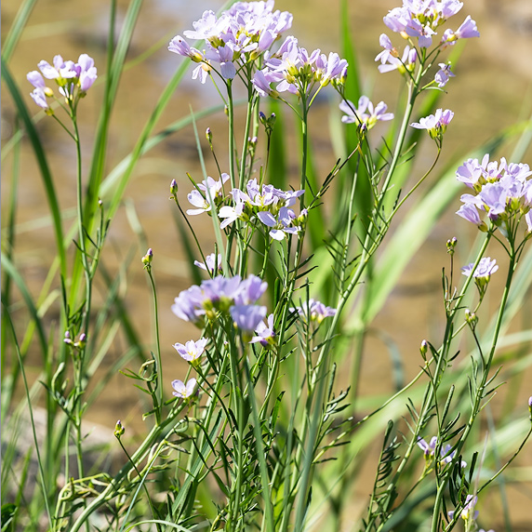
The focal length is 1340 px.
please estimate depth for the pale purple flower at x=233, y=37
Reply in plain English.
489 mm from the camera.
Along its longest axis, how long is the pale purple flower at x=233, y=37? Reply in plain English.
About 44 mm.
